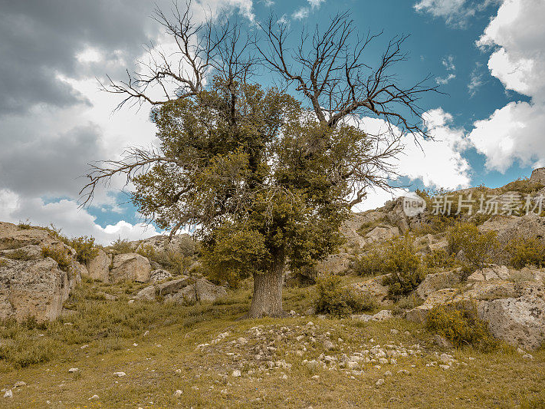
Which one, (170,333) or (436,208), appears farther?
(436,208)

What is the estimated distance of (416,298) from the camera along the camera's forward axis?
45.3 ft

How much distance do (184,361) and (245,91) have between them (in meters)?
12.7

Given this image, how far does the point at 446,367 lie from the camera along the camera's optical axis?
26.9 feet

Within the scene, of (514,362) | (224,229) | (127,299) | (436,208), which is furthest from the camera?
(436,208)

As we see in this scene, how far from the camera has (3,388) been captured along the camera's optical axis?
8.97m

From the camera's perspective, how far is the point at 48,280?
16.0 meters

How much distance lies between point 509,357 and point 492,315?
62.3 inches

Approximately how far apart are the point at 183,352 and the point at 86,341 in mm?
6143

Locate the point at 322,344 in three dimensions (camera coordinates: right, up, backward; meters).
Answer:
(1.60, -4.51, -10.21)

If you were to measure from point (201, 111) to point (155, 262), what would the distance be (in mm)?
20447

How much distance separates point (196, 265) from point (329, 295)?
50.3ft

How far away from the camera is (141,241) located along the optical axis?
3892cm

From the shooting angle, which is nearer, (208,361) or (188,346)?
(208,361)

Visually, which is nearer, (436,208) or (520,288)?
(520,288)

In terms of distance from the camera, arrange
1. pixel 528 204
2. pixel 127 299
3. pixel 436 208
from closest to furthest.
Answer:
1. pixel 127 299
2. pixel 528 204
3. pixel 436 208

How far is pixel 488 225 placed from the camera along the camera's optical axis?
22048mm

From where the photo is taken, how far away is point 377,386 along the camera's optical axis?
25.1ft

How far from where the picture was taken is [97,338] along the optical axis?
14379 millimetres

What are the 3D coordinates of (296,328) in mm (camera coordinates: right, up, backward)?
(866, -4525, -11630)

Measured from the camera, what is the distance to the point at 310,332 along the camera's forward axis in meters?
11.0

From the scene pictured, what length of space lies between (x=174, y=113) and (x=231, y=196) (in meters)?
5.27

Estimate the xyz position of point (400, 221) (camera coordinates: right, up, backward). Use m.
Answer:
(13.78, -1.80, -34.36)
